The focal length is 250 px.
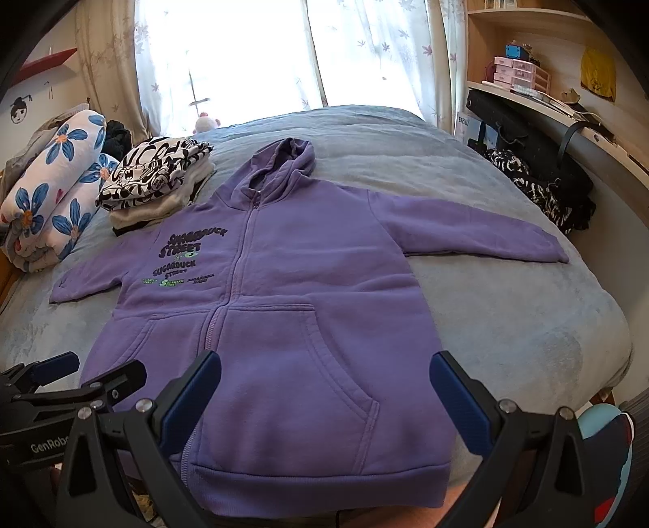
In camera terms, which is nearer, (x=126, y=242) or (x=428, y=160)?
(x=126, y=242)

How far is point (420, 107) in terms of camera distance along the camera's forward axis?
1.073 m

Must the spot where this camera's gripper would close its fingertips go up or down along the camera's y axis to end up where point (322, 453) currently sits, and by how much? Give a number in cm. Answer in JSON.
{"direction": "down", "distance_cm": 10.7}

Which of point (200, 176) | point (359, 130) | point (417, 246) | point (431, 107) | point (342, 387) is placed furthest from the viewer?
point (431, 107)

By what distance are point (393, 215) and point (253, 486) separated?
43.4cm

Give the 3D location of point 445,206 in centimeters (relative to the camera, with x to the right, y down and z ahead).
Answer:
(24.2, -14.8, 44.1)

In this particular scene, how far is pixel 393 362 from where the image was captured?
228 mm

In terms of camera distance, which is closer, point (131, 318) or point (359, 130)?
point (131, 318)

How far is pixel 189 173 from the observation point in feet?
1.772

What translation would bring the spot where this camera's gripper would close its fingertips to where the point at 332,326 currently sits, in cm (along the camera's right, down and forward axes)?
(0.7, 1.4, 14.2)

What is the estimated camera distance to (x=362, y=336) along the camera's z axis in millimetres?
258

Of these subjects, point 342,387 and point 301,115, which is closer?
point 342,387

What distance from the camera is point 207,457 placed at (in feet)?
0.533

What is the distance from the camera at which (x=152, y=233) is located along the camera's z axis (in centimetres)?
46.3

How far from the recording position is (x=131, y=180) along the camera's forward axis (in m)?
0.465

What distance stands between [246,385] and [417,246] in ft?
1.011

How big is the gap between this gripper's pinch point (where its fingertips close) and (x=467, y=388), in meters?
0.075

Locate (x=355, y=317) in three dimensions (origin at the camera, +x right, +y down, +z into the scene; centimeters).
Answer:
(3.4, 4.2, 27.8)

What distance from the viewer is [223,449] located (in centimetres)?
17.0

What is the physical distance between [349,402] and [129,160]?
0.813 meters

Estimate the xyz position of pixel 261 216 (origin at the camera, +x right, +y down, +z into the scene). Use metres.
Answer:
(-0.123, -0.124, 0.461)

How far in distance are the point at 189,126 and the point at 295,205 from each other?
4.441 feet

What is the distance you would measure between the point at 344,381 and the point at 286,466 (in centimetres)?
9.6

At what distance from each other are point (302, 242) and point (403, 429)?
30.3 cm

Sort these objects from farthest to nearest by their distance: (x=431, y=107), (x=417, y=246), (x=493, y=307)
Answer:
(x=431, y=107)
(x=417, y=246)
(x=493, y=307)

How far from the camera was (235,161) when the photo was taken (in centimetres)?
69.9

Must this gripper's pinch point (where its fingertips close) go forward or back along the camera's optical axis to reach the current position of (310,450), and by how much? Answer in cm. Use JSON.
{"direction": "forward", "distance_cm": 4.3}
